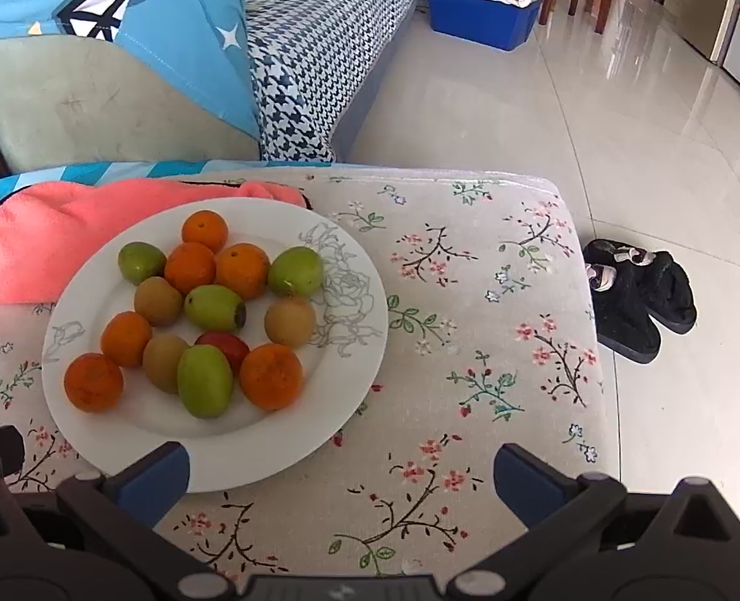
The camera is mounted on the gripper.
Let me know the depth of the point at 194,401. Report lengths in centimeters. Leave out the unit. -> 20.7
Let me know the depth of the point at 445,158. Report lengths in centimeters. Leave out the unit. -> 98.1
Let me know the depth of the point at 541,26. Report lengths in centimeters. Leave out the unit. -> 176.9
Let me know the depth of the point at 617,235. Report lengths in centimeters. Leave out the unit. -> 84.8
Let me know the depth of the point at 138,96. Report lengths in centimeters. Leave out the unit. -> 35.4
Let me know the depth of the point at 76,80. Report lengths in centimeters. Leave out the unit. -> 34.0
